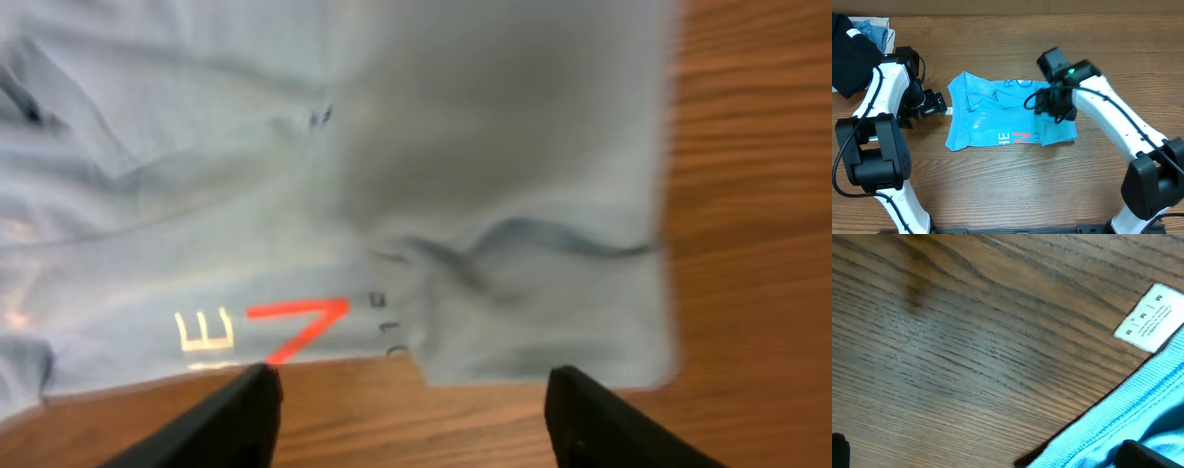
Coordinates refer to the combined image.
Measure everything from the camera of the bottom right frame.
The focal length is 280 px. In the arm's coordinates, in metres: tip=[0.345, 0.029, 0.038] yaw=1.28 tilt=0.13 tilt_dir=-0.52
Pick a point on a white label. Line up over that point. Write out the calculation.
White label: at (1154, 317)
Spot straight below the gripper: (985, 365)
Gap right in the picture ≈ 0.071 m
Gap up in the picture ≈ 0.028 m
Picture right, in the arm's axes = (cos(yaw), sin(yaw)) = (cos(1.28), sin(1.28)) = (0.287, 0.958)
Picture up, in the arm's axes = (-sin(yaw), cos(yaw)) = (-0.958, 0.287)
Move = gap right * picture right + gap up * picture up = 0.071 * (0.287, 0.958) + 0.028 * (-0.958, 0.287) = (-0.006, 0.076) m
Target = tip + move = (0.345, 0.029) + (-0.006, 0.076) = (0.339, 0.105) m
Distance to move = sqrt((-0.006)^2 + 0.076^2) = 0.076 m
Lined up before the move (within 0.02 m)? 0.076 >= 0.02, so no
